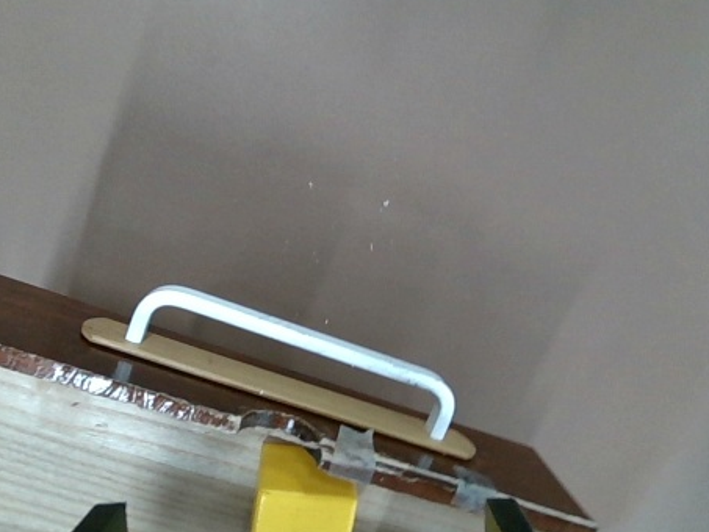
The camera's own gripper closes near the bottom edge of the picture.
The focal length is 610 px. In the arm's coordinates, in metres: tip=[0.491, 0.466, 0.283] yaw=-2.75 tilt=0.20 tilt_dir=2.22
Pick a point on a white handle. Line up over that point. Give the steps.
White handle: at (172, 296)
Going straight down, the gripper lands at: (307, 332)
Error right in the image ~ -0.062 m
Error up in the image ~ 0.021 m
Image right, in the arm's axes = (cos(yaw), sin(yaw)) = (cos(-2.75), sin(-2.75)) = (-0.924, -0.382)
Image up, in the arm's axes = (-sin(yaw), cos(yaw)) = (0.382, -0.924)
Move = error right * image right + error up * image up = -0.062 * (-0.924, -0.382) + 0.021 * (0.382, -0.924) = (0.065, 0.004) m
Target = tip + move = (0.491, 0.466) + (0.065, 0.004) = (0.556, 0.470) m
Length of the move = sqrt(0.065**2 + 0.004**2) = 0.065 m
Lined up before moving (within 0.02 m)? 0.065 >= 0.02, so no
